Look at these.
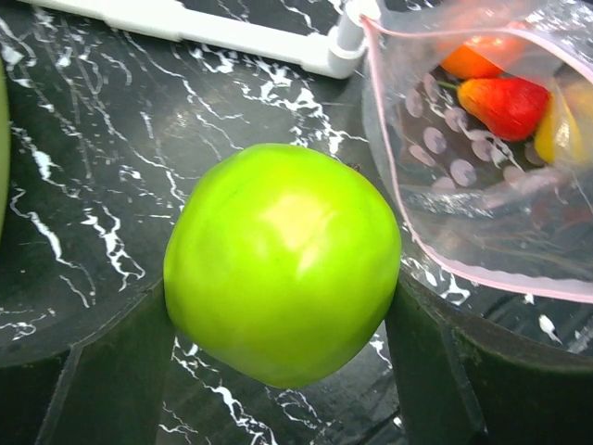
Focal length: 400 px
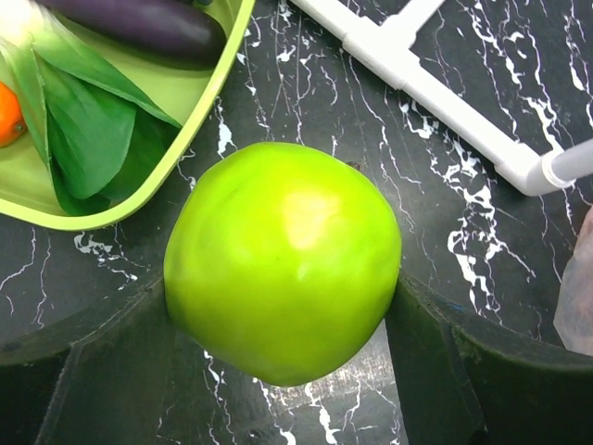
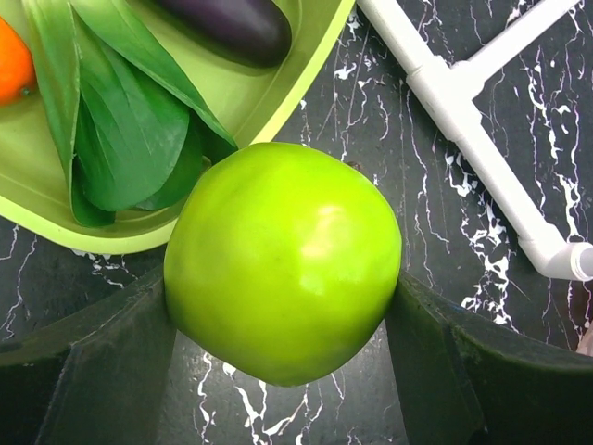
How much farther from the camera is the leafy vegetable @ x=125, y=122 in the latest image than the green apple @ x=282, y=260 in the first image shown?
0.109 m
